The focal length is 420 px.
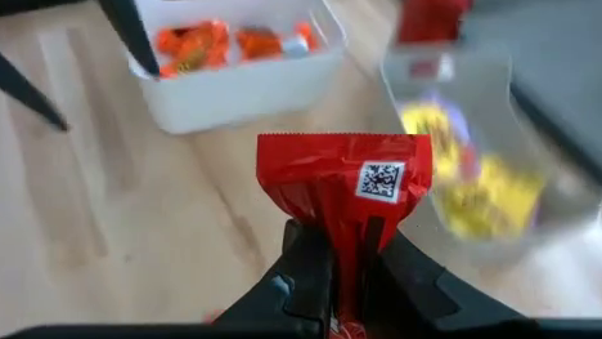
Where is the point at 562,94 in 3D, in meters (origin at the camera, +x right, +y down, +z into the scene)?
(1.173, -0.334, 1.833)

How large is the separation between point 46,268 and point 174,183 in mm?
115

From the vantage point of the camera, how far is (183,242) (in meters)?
0.345

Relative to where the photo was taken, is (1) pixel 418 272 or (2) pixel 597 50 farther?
(2) pixel 597 50

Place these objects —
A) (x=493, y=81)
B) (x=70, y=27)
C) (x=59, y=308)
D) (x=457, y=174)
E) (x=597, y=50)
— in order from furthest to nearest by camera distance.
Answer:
1. (x=597, y=50)
2. (x=70, y=27)
3. (x=493, y=81)
4. (x=457, y=174)
5. (x=59, y=308)

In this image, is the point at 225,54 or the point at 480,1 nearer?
the point at 225,54

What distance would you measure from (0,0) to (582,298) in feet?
2.156

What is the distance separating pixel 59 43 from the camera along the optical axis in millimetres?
453

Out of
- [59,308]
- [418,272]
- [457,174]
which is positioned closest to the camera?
[418,272]

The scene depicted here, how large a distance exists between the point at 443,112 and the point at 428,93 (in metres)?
0.053

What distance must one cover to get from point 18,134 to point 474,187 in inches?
16.26

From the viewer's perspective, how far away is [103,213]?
35.1 cm

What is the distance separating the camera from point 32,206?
1.138ft

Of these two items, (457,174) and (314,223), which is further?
(457,174)

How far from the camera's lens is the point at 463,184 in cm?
37.2

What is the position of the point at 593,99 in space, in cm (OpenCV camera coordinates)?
(132.1, -31.3, 184.0)

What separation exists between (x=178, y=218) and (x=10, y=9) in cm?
33.3

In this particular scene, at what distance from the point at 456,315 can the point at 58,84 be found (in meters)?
0.459

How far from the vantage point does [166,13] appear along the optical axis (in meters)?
0.430

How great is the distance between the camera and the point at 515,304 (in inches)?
13.68

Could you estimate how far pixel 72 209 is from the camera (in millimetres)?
350

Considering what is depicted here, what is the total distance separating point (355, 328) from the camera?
10.1 cm

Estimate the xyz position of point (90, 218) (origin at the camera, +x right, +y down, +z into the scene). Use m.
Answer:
(-0.172, 0.040, 0.347)
